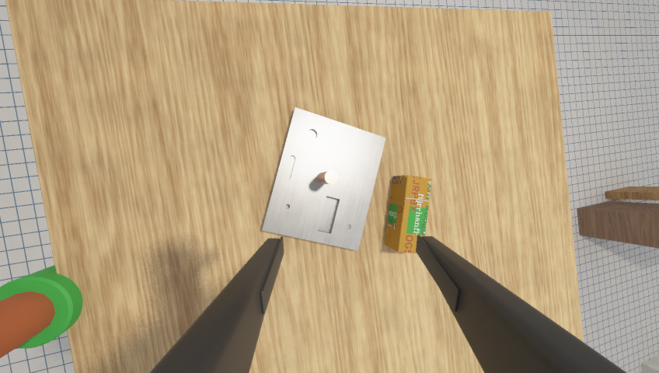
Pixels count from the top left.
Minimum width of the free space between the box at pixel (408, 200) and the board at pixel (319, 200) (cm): 3.6
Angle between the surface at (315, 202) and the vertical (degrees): 90
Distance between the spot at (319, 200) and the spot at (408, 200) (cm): 14.3
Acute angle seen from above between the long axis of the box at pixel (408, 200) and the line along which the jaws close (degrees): 82
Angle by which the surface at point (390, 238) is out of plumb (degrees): 0
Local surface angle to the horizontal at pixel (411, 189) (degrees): 0
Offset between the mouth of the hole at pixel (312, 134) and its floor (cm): 0.7
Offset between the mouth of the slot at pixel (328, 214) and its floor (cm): 1.0
